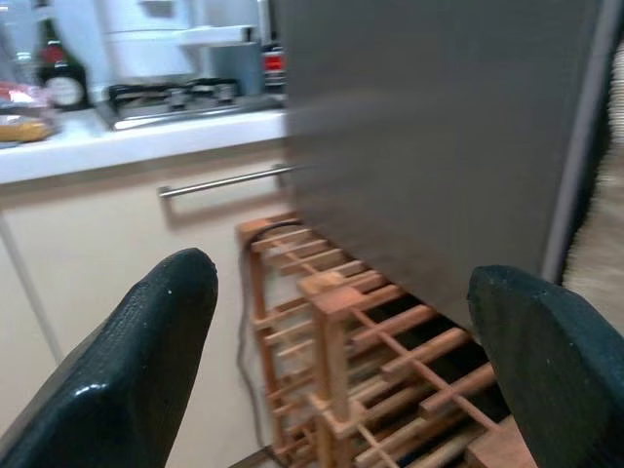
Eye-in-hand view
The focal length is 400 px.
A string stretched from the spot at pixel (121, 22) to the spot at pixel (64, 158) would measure 0.464 meters.
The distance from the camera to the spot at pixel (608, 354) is 0.062 meters.
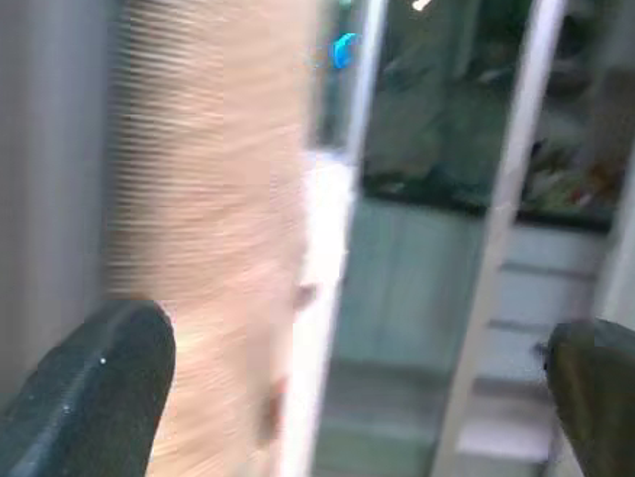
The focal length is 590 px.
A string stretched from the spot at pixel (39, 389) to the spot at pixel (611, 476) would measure 0.074 meters.
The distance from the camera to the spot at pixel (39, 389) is 0.067 meters.
